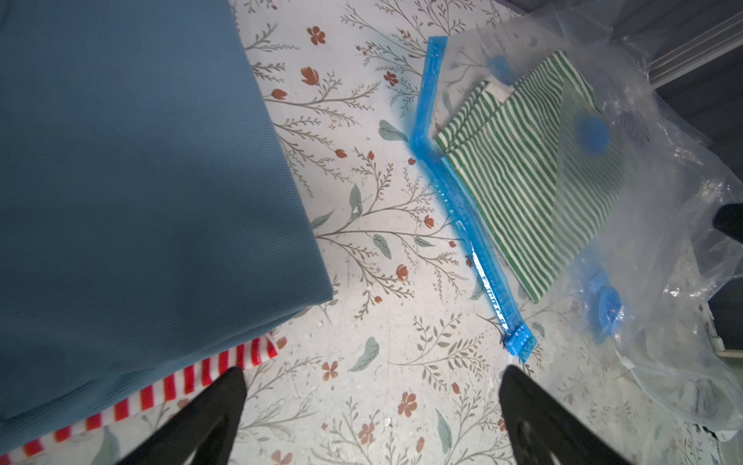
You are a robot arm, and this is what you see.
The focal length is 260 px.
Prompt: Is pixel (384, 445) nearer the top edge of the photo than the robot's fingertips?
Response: No.

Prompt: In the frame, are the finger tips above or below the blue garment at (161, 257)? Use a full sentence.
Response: In the frame, the finger tips are below the blue garment at (161, 257).

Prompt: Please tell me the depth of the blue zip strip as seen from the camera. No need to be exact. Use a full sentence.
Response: The distance between the lens and the blue zip strip is 10 in.

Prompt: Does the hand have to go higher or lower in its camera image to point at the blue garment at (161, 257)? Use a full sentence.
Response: Pointing the TCP at the blue garment means moving it in the image up.

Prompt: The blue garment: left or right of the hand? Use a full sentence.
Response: For alignment with the blue garment, the direction of travel is left.

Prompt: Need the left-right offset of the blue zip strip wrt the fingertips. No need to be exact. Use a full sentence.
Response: Relative to the jaws, the side-to-side position of the blue zip strip is 6 in right.

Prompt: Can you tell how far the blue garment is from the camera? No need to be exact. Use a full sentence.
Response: From the viewpoint of this photo, the blue garment is 5 in away.

